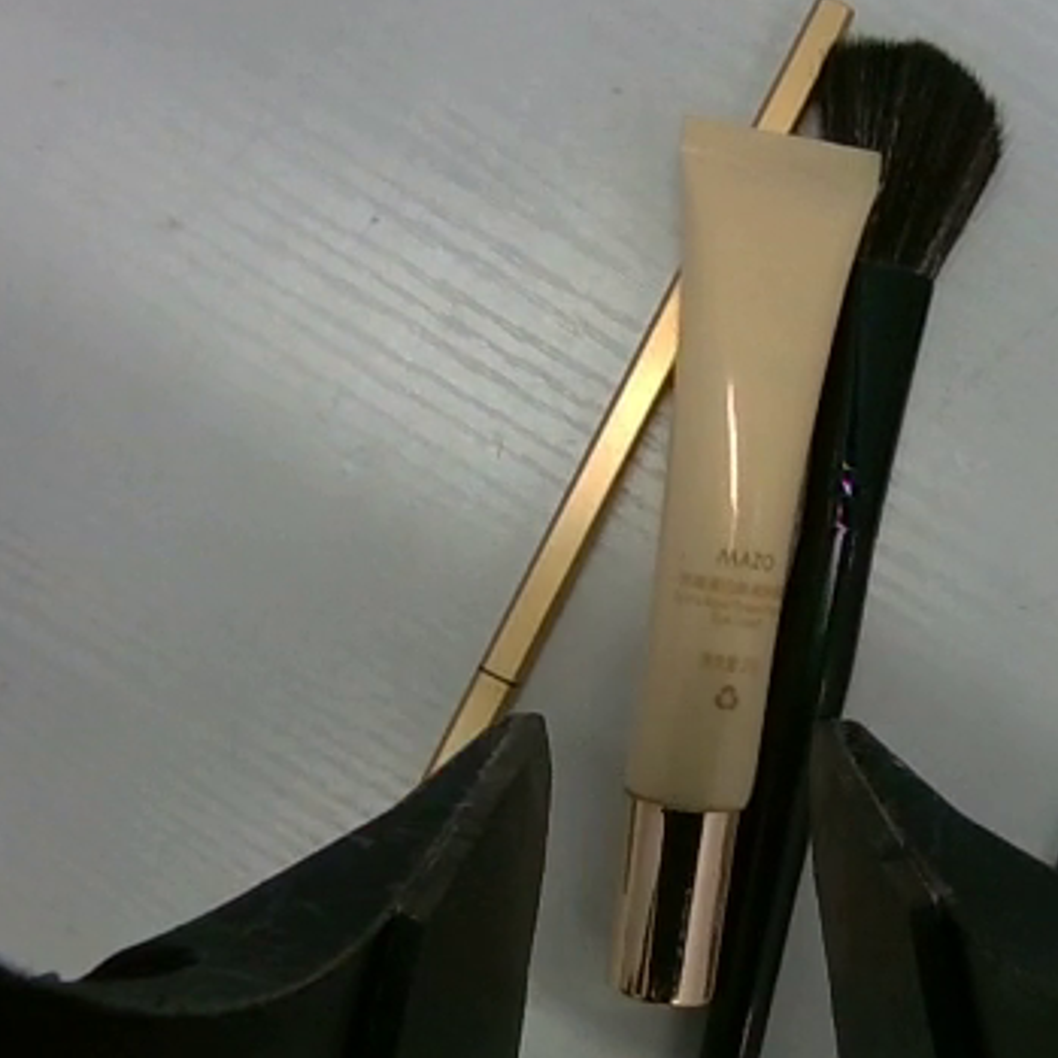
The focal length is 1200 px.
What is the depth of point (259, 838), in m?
0.181
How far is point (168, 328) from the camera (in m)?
0.181
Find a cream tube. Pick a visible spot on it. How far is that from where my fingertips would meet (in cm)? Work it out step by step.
Where the fingertips would meet: pixel (674, 745), depth ~ 14.9 cm
Cream tube: pixel (777, 204), depth ~ 16.8 cm
Ahead = object depth - fingertip depth = 16.8 - 14.9 = 1.9 cm
Right of the fingertips ~ 1.4 cm
Down from the fingertips ~ -7.3 cm
Straight-line distance = sqrt(ahead**2 + right**2 + down**2) = sqrt(1.9**2 + 1.4**2 + (-7.3)**2) = 7.7 cm
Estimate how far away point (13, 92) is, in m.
0.180
